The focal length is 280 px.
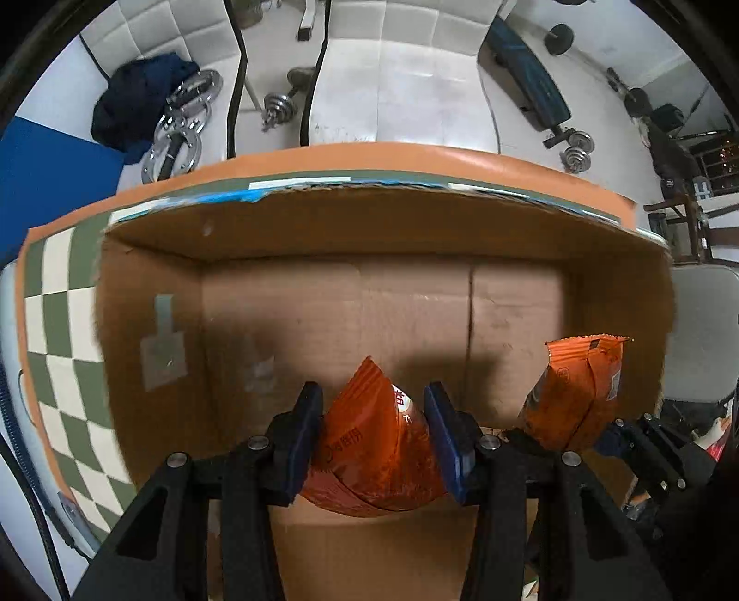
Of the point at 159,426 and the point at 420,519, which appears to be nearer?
the point at 159,426

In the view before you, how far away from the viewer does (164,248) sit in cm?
12.4

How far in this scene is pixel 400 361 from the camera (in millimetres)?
205

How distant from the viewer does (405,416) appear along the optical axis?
0.342 feet

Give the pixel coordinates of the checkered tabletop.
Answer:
[50, 333]

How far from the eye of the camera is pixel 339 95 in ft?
1.532

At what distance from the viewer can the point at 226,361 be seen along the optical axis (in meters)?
0.192

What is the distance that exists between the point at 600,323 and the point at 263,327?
0.900 feet

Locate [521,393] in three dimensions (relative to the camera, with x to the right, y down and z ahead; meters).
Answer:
(0.132, 0.070, 0.217)

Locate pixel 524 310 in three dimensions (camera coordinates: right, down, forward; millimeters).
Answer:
(126, -3, 209)

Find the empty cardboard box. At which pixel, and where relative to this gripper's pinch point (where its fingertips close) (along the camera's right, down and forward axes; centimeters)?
(508, 301), offset (11.0, -4.5, 7.8)

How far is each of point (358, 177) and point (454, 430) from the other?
9.1cm

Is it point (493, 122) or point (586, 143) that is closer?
point (493, 122)

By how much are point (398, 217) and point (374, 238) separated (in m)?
0.034

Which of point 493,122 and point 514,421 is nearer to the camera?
point 514,421

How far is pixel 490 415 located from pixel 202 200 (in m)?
0.245

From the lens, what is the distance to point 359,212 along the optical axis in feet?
0.363

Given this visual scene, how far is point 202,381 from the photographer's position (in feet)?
0.591

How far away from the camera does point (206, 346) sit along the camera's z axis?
189mm
